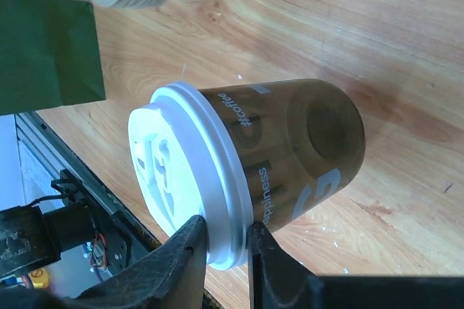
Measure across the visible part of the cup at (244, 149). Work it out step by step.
True size ≈ 6.9 cm
Endpoints: (200, 90), (296, 217)
Size in the image = √((296 - 200)² + (217 - 90)²) = 159 px
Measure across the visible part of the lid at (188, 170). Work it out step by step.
True size ≈ 8.0 cm
Endpoints: (158, 89), (225, 268)
Size in the image = √((225 - 158)² + (268 - 89)²) = 191 px
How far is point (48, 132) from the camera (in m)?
0.612
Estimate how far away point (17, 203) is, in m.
0.809
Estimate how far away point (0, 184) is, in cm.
75.2
